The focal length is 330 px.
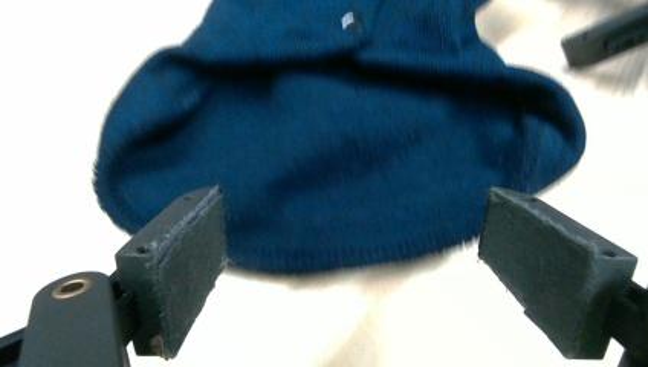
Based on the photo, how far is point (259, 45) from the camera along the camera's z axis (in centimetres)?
18.9

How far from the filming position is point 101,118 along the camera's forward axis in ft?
0.590

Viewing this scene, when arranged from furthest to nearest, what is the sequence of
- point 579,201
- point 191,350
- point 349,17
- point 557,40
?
point 557,40 → point 349,17 → point 579,201 → point 191,350

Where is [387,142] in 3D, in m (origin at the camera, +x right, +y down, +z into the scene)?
(0.033, -0.022, 0.175)

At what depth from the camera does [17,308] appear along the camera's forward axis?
0.432 ft

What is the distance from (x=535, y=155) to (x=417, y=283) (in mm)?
94

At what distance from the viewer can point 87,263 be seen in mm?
142

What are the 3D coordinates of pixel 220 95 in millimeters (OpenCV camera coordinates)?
(-59, -50, 188)

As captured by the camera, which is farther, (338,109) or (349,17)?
(349,17)

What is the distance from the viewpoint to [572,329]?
0.223 feet

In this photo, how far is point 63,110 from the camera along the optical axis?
0.183 metres

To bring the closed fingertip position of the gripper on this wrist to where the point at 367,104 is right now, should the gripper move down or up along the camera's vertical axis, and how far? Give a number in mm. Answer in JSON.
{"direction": "up", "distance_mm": 50}

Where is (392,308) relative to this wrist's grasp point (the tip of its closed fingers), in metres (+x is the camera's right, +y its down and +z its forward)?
(0.020, 0.046, 0.029)

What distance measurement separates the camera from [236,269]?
5.74 inches

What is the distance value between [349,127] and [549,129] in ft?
0.361

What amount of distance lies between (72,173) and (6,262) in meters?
0.046

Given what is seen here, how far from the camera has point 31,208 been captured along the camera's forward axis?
5.92 inches

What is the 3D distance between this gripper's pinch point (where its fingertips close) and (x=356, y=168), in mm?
60

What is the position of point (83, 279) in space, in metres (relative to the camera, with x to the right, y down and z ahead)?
(-0.046, 0.018, 0.063)

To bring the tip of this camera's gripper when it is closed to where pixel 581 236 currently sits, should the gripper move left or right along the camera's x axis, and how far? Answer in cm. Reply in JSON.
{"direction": "right", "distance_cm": 4.3}

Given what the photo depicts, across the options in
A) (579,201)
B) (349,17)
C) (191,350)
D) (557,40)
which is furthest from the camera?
(557,40)

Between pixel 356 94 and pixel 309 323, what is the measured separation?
12.0 cm

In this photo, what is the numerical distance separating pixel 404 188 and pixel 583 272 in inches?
4.15

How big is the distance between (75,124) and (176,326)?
0.523 ft

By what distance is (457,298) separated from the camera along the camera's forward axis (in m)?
0.145

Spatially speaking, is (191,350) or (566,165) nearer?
(191,350)

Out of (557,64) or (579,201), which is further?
(557,64)
